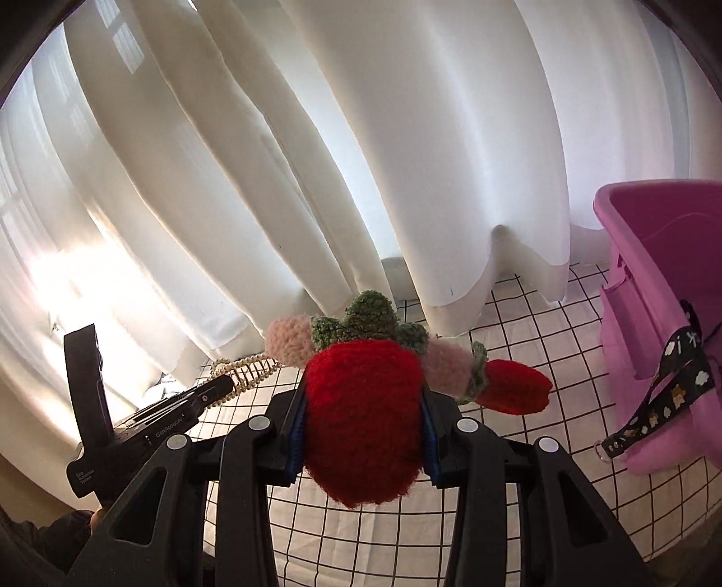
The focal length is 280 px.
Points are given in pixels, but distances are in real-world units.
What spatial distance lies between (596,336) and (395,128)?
289 mm

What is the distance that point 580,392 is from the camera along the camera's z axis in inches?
7.51

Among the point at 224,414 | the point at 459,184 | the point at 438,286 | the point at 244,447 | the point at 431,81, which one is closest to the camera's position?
the point at 244,447

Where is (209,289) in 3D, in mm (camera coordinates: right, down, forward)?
(-260, -29, 420)

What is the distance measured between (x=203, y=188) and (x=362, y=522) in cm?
40.8

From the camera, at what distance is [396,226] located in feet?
0.848

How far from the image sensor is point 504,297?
0.313m

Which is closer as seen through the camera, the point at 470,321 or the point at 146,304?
the point at 470,321

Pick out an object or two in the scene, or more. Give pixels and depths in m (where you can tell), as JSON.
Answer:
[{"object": "black patterned strap", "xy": [664, 398]}, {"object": "pink storage box", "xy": [668, 312]}, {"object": "red knitted strawberry", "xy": [363, 411], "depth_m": 0.083}]

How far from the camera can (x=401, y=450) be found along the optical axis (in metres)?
0.079

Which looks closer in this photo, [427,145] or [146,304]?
[427,145]

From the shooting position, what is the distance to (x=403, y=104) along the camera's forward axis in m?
0.199

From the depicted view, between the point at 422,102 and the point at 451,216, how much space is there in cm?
12.6

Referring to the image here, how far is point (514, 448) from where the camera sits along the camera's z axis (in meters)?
0.066

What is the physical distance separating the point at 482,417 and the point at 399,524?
0.126 metres

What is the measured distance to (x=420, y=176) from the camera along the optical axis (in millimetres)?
242

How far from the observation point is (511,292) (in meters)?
0.312

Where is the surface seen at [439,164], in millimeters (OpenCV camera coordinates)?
(77, -141, 243)
